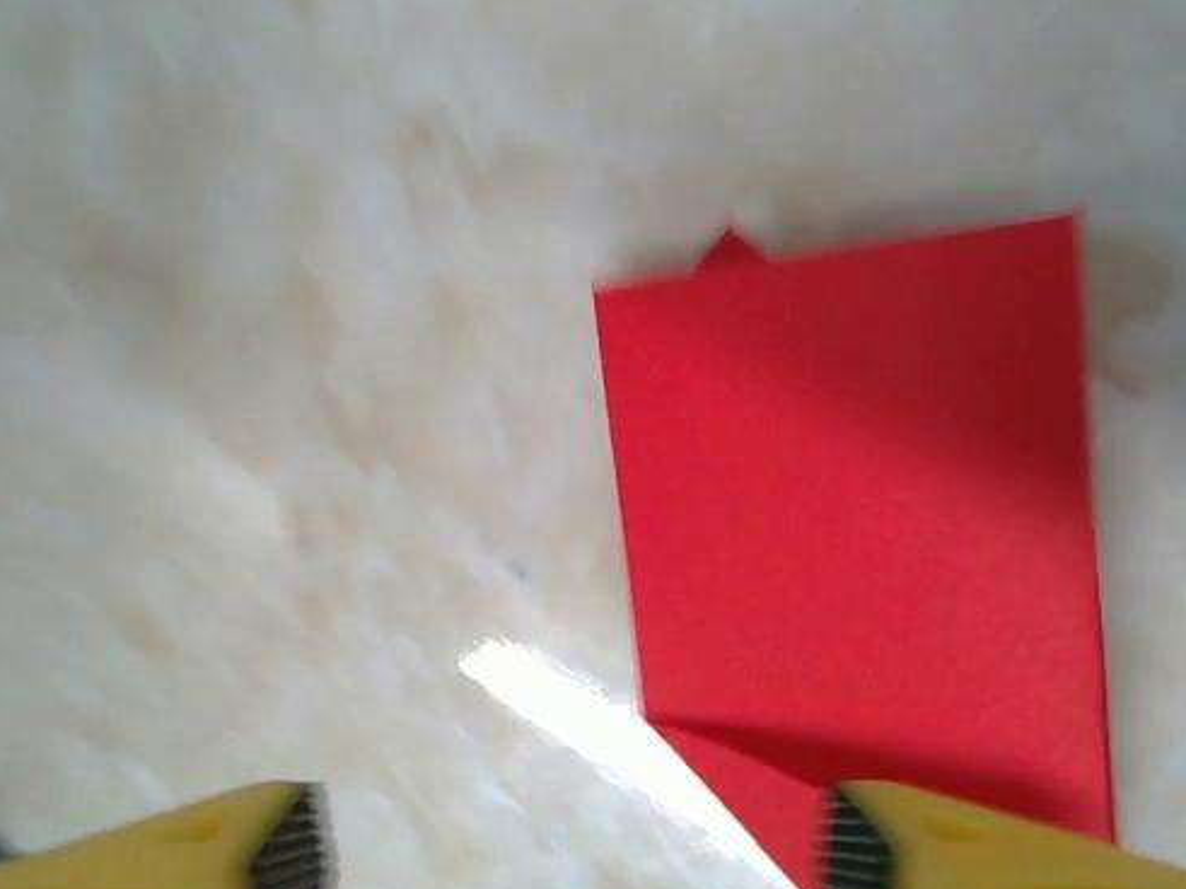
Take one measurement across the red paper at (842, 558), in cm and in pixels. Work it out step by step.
Actual span ≈ 9.1 cm
Edges: (630, 572), (1093, 543)
Span in pixels = √((1093 − 630)² + (572 − 543)²) = 464 px
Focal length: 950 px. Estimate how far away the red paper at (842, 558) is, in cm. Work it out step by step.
Depth = focal length × actual span / span in pixels = 950 × 9.1 / 464 = 18.6 cm
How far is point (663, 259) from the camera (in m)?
0.21
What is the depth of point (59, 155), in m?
0.29
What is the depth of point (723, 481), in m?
0.20
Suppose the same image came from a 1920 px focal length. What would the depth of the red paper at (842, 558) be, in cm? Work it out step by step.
Depth = focal length × actual span / span in pixels = 1920 × 9.1 / 464 = 37.7 cm
